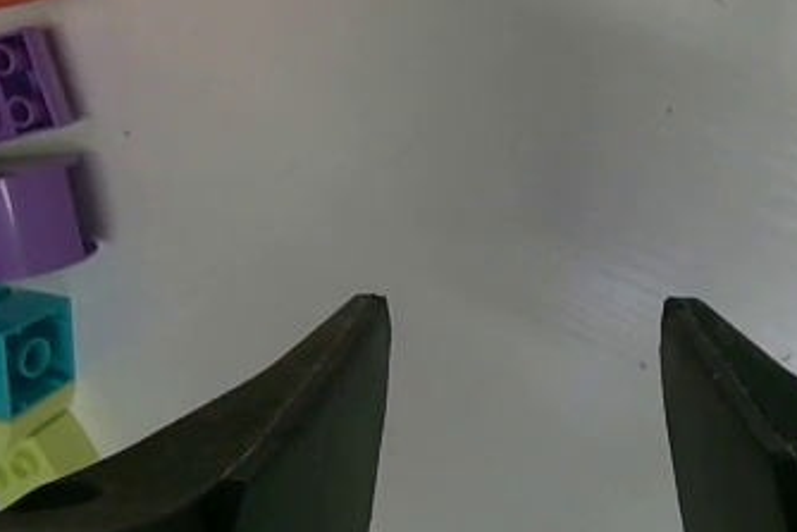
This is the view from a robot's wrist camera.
Input: Looking at the image, is the small blue brick at pixel (x=15, y=359) situated on the gripper's left or right? Return JSON.
Output: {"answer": "left"}
Input: Along the approach axis only, how far from the fingertips to the small blue brick at pixel (x=15, y=359) in mm? Return JSON.
Output: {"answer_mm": 75}
